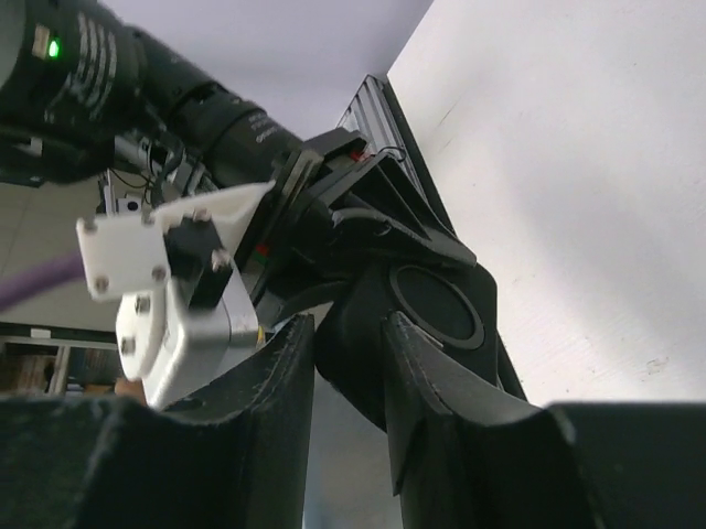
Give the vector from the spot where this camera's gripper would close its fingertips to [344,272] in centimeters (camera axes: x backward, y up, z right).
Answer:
(-5.7, 1.5, -0.3)

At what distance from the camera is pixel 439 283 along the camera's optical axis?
0.723 feet

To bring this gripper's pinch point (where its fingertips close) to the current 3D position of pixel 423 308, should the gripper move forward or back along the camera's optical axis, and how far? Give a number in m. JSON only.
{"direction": "forward", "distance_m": 0.050}

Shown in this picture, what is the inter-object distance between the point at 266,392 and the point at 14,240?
283.7 cm

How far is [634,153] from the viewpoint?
0.354 meters

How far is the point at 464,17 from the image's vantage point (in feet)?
1.915

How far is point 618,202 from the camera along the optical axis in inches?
14.11

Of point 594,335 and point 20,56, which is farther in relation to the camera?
point 594,335

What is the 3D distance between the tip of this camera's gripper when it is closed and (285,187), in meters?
0.056

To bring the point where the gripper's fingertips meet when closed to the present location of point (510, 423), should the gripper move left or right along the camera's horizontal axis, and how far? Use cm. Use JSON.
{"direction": "right", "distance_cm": 1.6}

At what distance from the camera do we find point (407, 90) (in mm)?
673

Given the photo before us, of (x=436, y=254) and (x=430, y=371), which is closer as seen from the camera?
(x=430, y=371)

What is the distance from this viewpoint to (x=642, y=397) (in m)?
0.315

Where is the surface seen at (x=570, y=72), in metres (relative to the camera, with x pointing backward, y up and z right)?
(-0.422, 0.194, 0.215)

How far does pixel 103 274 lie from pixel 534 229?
1.309ft

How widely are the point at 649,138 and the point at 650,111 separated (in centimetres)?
2.3

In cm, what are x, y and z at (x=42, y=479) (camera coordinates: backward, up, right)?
(-3.0, -1.5, -2.2)

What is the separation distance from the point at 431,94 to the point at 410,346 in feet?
1.919

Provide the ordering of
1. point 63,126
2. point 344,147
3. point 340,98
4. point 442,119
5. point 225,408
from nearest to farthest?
point 225,408 < point 63,126 < point 344,147 < point 442,119 < point 340,98

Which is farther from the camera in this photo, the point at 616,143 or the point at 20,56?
the point at 616,143

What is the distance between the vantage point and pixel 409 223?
9.15 inches

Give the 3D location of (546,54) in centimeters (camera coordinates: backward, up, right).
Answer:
(-45.1, 22.7, 20.4)

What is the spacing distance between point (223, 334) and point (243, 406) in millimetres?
61

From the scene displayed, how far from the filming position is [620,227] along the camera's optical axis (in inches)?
13.88

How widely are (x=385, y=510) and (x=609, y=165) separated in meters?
0.465

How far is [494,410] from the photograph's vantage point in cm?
6.7

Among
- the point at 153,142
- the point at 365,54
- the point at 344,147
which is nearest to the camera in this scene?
the point at 153,142
